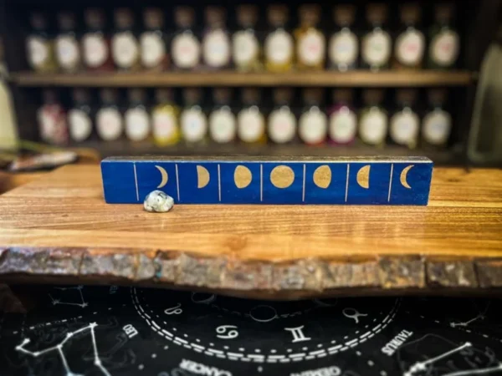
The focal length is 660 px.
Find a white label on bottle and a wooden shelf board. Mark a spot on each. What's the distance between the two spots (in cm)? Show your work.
White label on bottle: pixel (344, 48), depth: about 95.4 cm
Wooden shelf board: pixel (243, 77), depth: about 95.2 cm
Difference across the image: about 15.0 cm
Depth difference = 95.4 - 95.2 = 0.2 cm
Distance = sqrt(difference across the image^2 + depth difference^2) = sqrt(15.0^2 + 0.2^2) = 15.0 cm
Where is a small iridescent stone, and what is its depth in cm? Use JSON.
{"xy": [158, 202], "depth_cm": 67.2}
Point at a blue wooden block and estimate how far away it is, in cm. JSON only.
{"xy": [269, 181], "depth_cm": 68.0}
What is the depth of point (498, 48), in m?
1.028
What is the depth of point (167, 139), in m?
1.008
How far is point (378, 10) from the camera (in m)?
0.937
